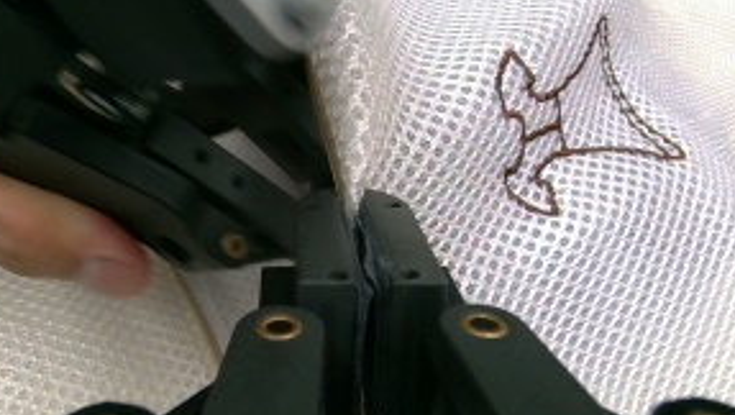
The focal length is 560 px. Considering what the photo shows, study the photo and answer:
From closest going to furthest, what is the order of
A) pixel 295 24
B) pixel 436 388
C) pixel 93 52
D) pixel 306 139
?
pixel 295 24, pixel 93 52, pixel 436 388, pixel 306 139

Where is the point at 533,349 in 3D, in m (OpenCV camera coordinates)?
(0.024, 0.021, 0.085)

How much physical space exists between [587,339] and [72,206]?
6.02 inches

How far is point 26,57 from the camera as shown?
6.9 centimetres

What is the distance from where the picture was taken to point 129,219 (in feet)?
0.292

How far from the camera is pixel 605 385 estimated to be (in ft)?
0.589

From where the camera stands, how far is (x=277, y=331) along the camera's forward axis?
0.285 ft

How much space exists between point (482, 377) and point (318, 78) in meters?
0.086

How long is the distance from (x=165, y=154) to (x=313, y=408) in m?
0.044

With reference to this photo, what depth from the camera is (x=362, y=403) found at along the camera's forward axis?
102mm

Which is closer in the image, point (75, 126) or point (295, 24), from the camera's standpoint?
point (295, 24)

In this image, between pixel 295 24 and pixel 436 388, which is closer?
pixel 295 24

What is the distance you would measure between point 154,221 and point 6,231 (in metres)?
0.023

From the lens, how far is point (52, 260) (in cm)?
8.6

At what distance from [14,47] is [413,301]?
7.1 cm

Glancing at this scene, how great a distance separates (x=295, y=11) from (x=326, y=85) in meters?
0.091

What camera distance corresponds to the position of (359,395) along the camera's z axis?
101mm

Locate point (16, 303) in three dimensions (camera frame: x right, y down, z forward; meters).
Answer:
(-0.101, 0.028, 0.150)

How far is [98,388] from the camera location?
148 millimetres

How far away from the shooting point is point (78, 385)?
146mm

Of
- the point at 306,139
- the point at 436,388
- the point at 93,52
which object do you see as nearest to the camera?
the point at 93,52

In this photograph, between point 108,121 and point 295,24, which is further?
point 108,121

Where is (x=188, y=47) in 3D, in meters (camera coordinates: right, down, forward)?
(-0.021, -0.019, 0.064)
